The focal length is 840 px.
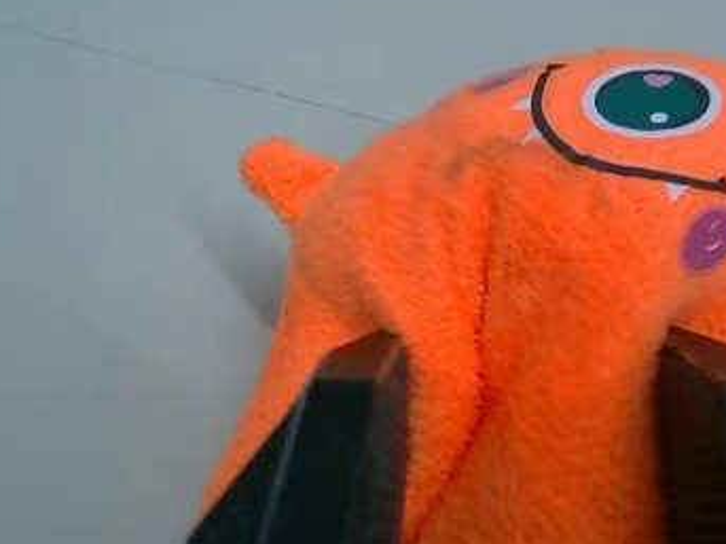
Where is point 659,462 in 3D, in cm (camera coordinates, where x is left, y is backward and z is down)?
(-3.1, -8.4, 2.0)

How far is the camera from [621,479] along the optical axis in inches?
3.24

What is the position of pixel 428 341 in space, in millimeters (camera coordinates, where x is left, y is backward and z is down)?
(-8, -95, 8)

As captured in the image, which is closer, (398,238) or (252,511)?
(252,511)

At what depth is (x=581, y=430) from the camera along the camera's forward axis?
0.08 metres

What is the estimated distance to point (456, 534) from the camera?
87mm

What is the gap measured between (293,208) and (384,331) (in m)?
0.04

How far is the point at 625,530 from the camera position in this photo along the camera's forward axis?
0.08 metres

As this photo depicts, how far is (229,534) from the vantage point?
0.217 ft

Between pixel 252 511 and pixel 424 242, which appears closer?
pixel 252 511

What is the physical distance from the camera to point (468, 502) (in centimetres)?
8.7

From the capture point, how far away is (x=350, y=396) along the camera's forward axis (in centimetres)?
7.6

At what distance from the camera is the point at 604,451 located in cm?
8.3

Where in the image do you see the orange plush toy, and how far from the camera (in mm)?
(540, 379), 87 mm

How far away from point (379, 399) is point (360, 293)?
2.8 centimetres

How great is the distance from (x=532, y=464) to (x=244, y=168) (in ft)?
0.28
